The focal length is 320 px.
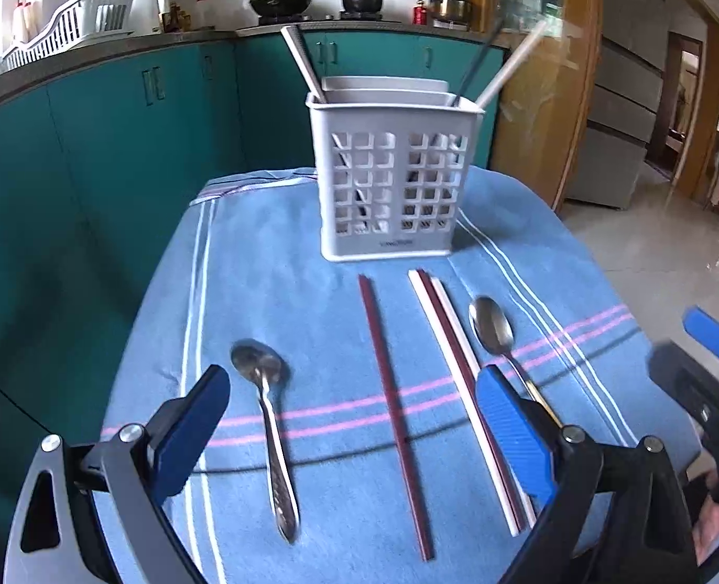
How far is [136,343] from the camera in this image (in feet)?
0.773

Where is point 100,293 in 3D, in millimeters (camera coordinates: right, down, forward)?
(-533, 9, 507)

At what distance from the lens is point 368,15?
1.152 m

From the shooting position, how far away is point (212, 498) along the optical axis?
15.5 centimetres

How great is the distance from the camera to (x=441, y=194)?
10.91 inches

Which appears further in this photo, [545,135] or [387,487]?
[545,135]

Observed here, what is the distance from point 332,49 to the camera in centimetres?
111.8

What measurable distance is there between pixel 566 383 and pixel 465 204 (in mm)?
266

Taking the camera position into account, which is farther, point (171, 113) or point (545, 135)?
point (545, 135)

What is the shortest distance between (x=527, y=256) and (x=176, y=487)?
37.4 cm

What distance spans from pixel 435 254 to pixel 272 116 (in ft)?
4.487

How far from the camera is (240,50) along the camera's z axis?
3.513ft

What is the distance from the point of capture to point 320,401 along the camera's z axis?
0.699ft

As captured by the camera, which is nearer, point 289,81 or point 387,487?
point 387,487

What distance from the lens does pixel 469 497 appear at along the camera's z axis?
0.538 ft

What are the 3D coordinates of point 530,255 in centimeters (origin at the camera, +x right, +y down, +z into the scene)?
(19.7, -4.0, 33.4)

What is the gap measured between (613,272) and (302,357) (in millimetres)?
1470

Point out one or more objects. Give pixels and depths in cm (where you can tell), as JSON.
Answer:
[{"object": "single dark red chopstick", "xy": [393, 417], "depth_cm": 20.6}, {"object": "all-steel spoon", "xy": [268, 417], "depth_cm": 20.1}, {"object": "white perforated plastic utensil caddy", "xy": [390, 181], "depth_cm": 26.3}, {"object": "blue striped towel", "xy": [331, 562]}]
